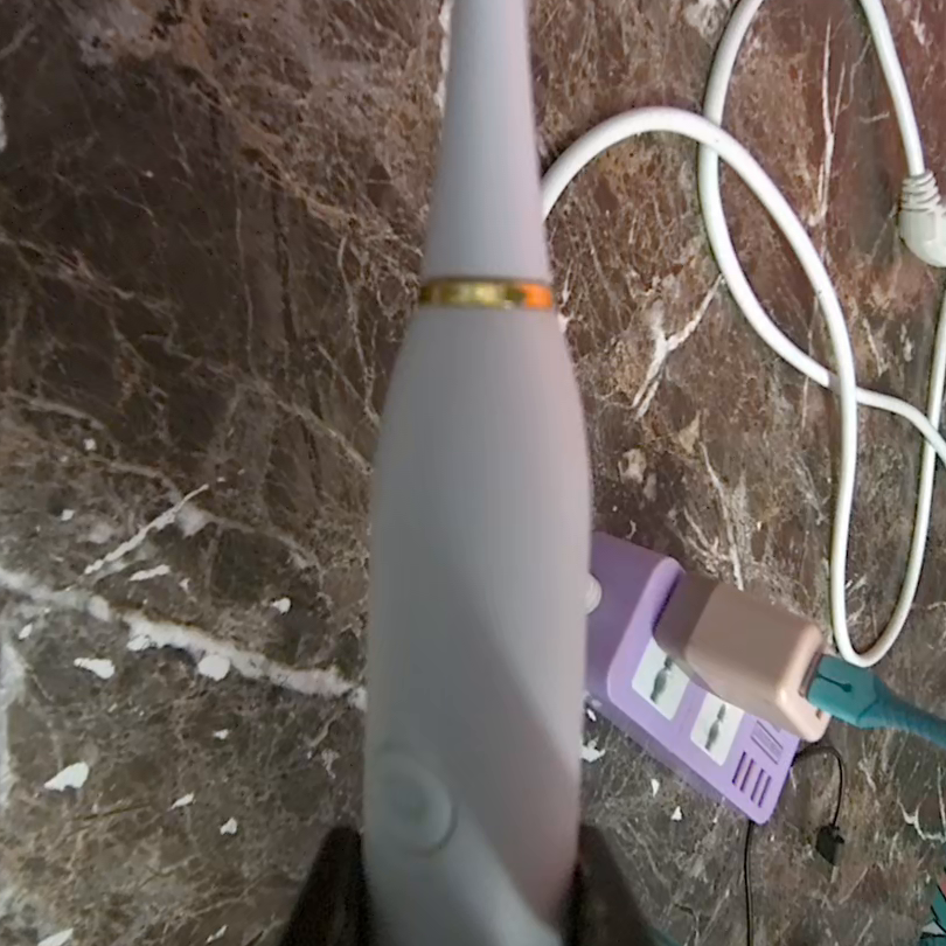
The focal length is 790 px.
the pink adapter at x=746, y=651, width 0.031 m
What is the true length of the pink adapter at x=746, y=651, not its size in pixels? 0.047 m
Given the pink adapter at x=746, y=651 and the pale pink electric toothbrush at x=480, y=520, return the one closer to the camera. the pale pink electric toothbrush
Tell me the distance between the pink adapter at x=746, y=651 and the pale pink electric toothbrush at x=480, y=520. 0.189 m
